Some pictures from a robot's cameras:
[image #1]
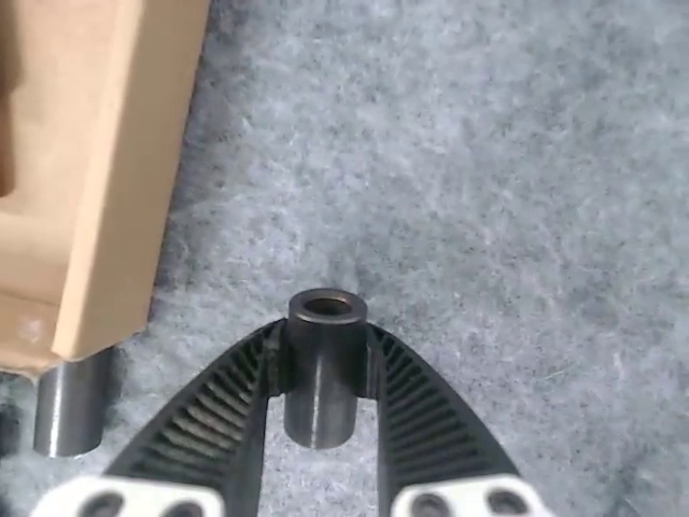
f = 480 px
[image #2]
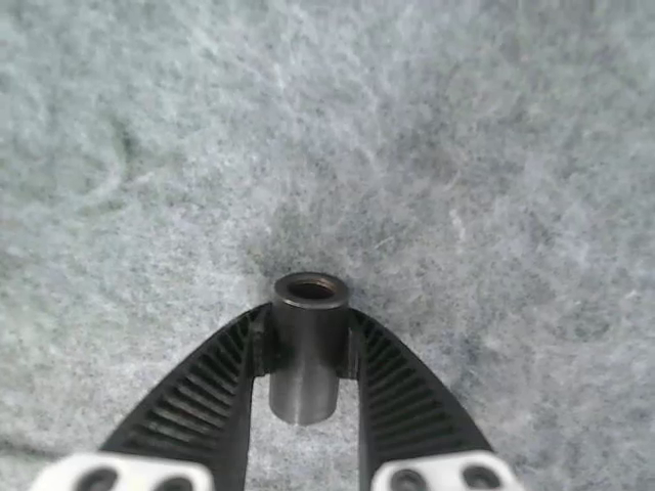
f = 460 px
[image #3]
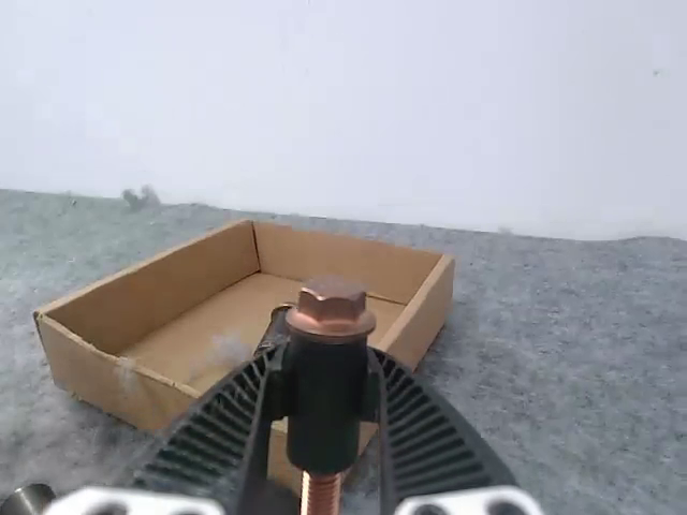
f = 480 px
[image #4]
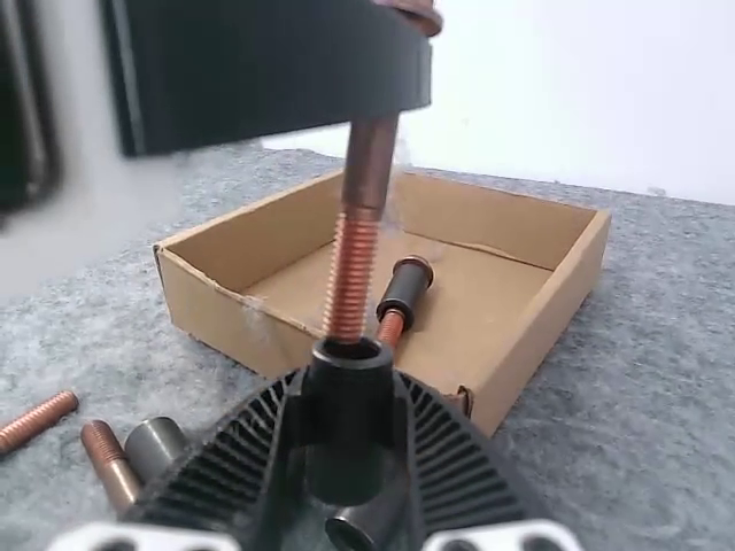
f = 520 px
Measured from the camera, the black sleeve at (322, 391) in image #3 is 4.3 inches away.
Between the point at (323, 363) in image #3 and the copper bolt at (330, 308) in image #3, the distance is 0.5 inches.
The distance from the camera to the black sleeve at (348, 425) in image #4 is 4.3 inches.
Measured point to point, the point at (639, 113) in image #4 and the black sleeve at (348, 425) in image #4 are 12.9 inches apart.
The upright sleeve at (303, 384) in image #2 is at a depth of 4.3 inches.
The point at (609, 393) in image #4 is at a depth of 7.9 inches.
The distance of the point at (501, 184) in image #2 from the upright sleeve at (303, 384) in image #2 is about 2.6 inches.
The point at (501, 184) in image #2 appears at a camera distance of 4.4 inches.
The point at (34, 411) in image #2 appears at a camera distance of 5.2 inches.
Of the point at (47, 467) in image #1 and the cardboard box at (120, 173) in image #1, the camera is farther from the point at (47, 467) in image #1.
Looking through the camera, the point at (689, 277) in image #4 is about 10.6 inches away.
